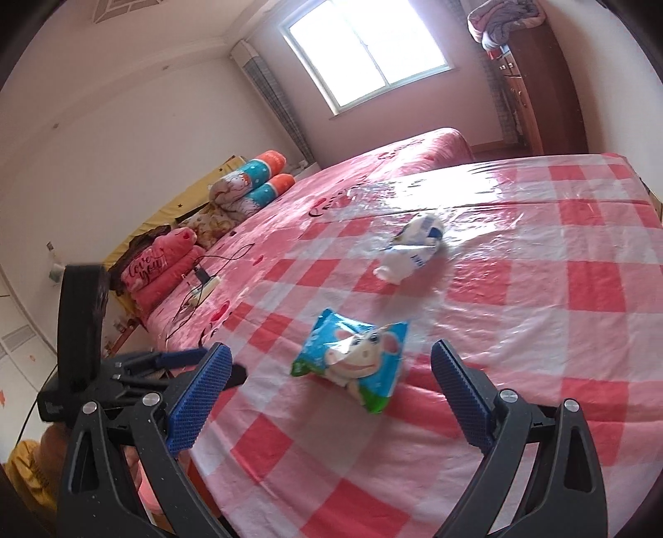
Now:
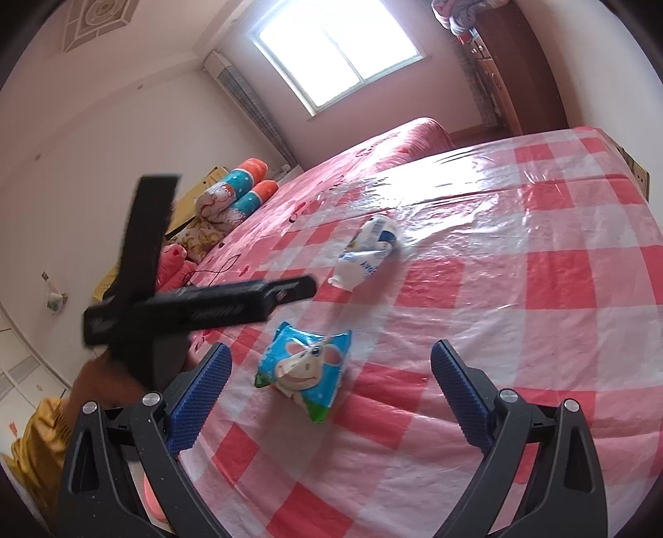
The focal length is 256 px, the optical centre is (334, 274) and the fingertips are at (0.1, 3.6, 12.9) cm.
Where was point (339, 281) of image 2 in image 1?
[387, 272]
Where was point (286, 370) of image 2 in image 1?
[340, 357]
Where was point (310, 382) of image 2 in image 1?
[368, 370]
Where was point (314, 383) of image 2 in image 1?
[372, 371]
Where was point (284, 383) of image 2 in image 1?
[338, 370]
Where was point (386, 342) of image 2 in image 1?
[440, 334]
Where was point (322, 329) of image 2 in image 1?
[366, 319]
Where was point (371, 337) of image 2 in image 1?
[423, 329]
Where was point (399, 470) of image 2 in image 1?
[459, 460]
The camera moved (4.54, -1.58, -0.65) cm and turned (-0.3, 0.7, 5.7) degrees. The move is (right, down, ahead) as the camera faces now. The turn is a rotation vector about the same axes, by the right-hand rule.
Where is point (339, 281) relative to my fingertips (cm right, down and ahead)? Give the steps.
Match in image 1: (387, 272)
Lens distortion: small
Without the rotation = (387, 272) rotated by (0.3, -0.7, -5.7) degrees = (383, 266)
Parallax in x = 383 − 339 = 44 px
Pixels from centre = 383 − 334 = 49 px
Depth = (focal length × move right − pixels from centre × move ahead) ÷ parallax = (256 × 4.54 − 49 × (-0.65)) ÷ 44 = (1162.24 − (-31.85)) ÷ 44 = 1194.09 ÷ 44 = 27.1 cm
Right of the camera = (x − centre x) × depth ÷ focal length = (339 − 334) × 27.1 ÷ 256 = 0.5 cm
Down from the camera = (y − centre y) × depth ÷ focal length = (281 − 274) × 27.1 ÷ 256 = 0.7 cm
Offset = (right, down, depth) − fingertips = (0.5, 0.7, 27.1) − (0.1, 3.6, 12.9) = (0.4, -2.9, 14.2) cm
Would closing now pinch that exact spot? no
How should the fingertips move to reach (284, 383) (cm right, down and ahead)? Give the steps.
Match in image 1: (338, 370)
Lens distortion: too large to triangulate
Estimated depth ≈ 18.2 cm
Right of the camera ≈ -3.8 cm
Down from the camera ≈ 8.4 cm
Offset = (right, down, depth) − fingertips = (-3.8, 8.4, 18.2) − (0.1, 3.6, 12.9) = (-3.9, 4.8, 5.3) cm
Would closing now pinch that exact spot? no
